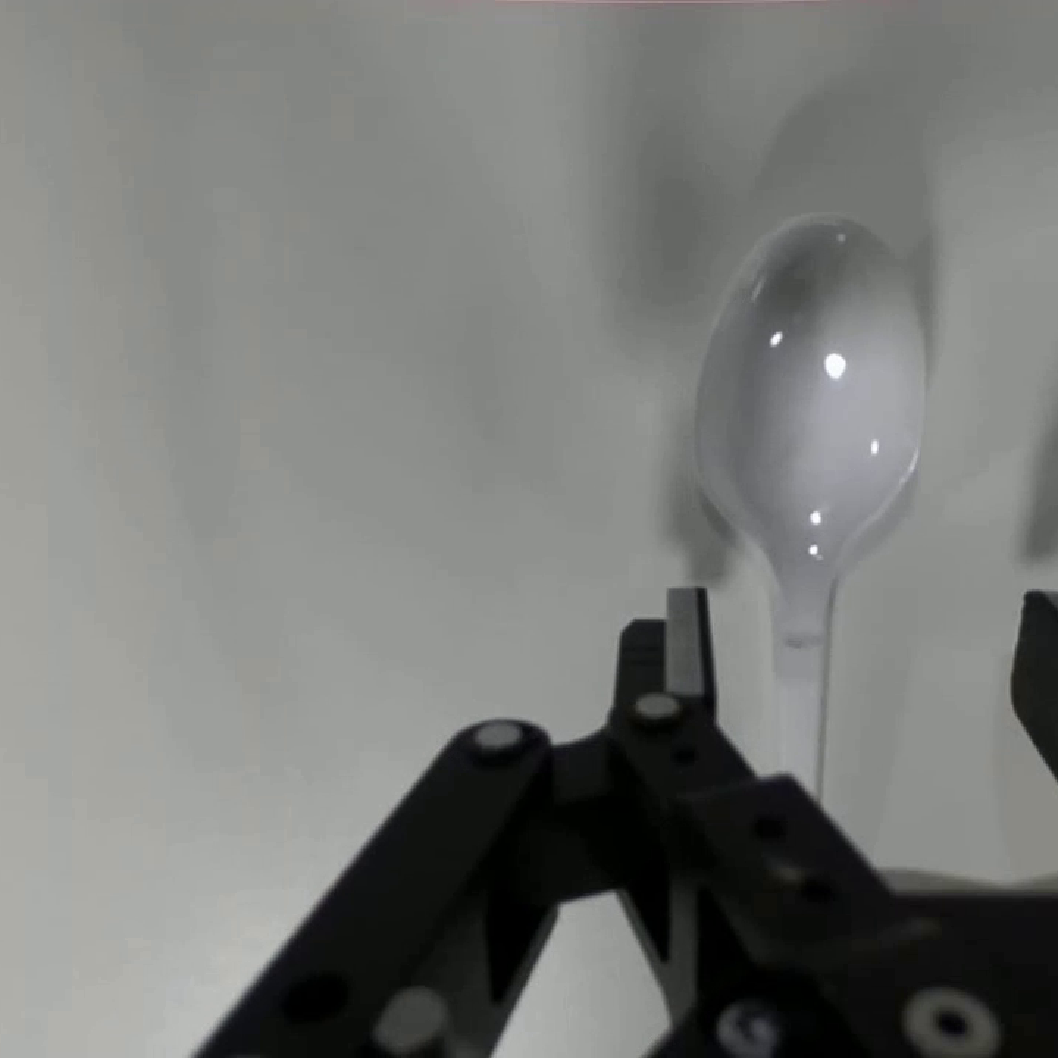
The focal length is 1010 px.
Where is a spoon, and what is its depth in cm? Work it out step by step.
Pixel: (810, 425)
Endpoints: (695, 480), (895, 521)
Apparent size = √((895 - 695)² + (521 - 480)²) = 204 px
True size ≈ 3.4 cm
Distance from the camera = focal length · true size / apparent size = 1010 · 3.4 / 204 = 16.8 cm
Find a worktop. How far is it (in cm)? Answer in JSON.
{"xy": [184, 589], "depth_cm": 17.1}
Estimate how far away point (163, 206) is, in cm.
15.4
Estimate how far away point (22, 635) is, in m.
0.17
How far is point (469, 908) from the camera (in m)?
0.09
